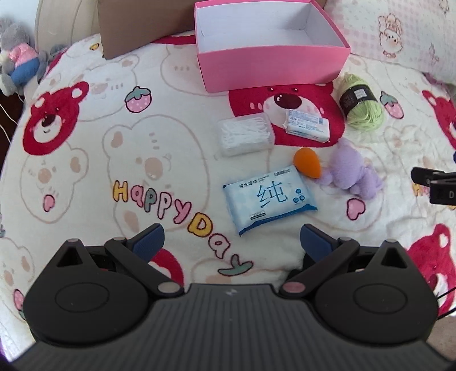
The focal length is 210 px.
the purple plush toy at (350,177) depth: 11.7 inches
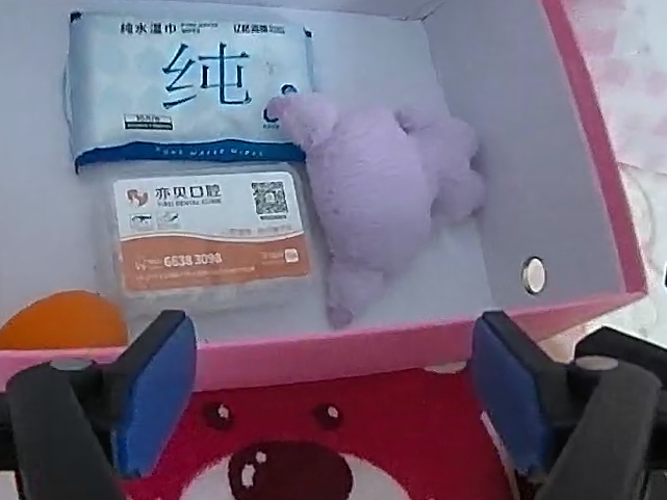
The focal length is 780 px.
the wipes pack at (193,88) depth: 14.0 inches
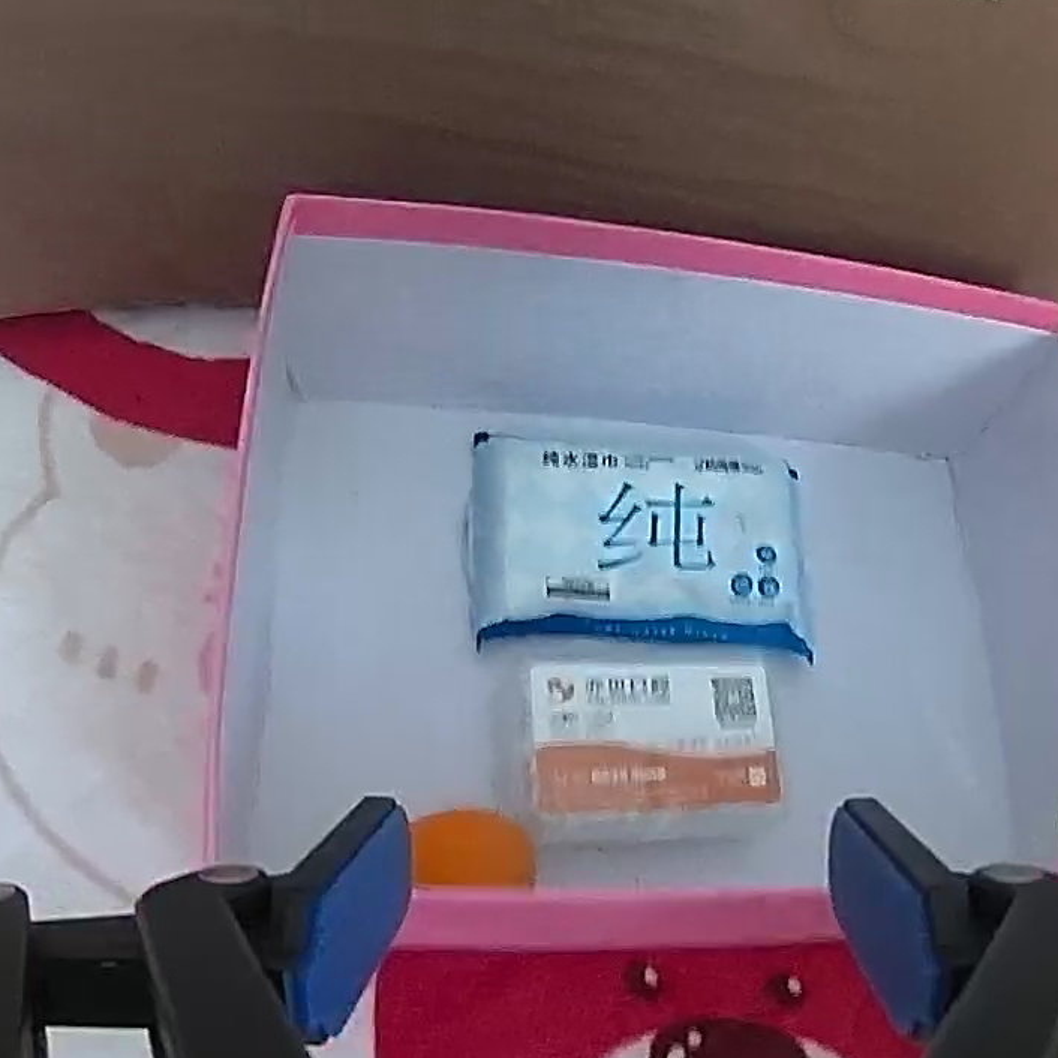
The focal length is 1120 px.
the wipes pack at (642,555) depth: 15.2 inches
